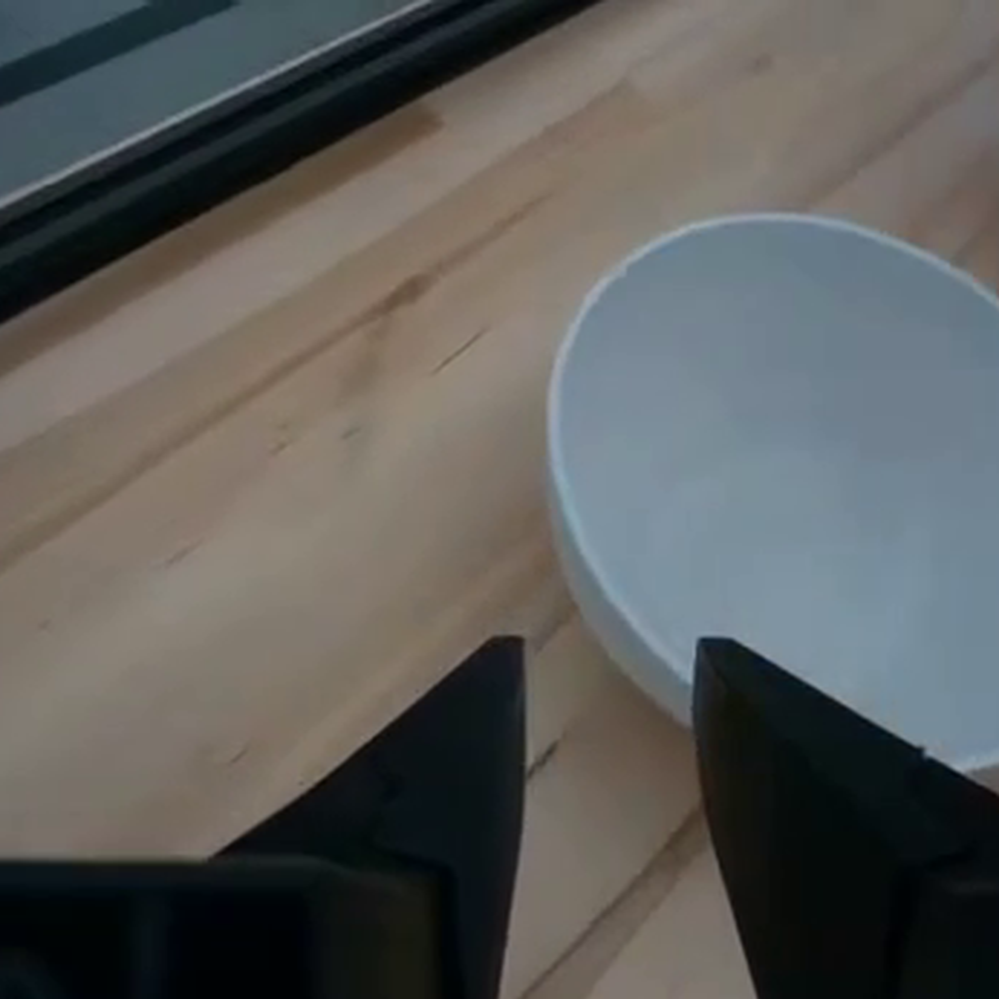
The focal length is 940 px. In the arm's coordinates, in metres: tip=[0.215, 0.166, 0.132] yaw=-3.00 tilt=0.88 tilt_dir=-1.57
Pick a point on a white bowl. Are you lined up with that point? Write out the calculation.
White bowl: at (847, 495)
Spot straight below the gripper: (488, 886)
Offset right in the image ≈ 0.102 m
Offset up in the image ≈ 0.109 m
Image right, in the arm's axes = (cos(yaw), sin(yaw)) = (cos(-3.00), sin(-3.00)) = (-0.990, -0.141)
Image up, in the arm's axes = (-sin(yaw), cos(yaw)) = (0.141, -0.990)
Move = offset right · image right + offset up · image up = 0.102 · (-0.990, -0.141) + 0.109 · (0.141, -0.990) = (-0.086, -0.122) m
Target = tip + move = (0.215, 0.166) + (-0.086, -0.122) = (0.129, 0.044) m
Distance to move = √((-0.086)² + (-0.122)²) = 0.149 m
Lined up (within 0.02 m)? 0.149 ≥ 0.02, so no
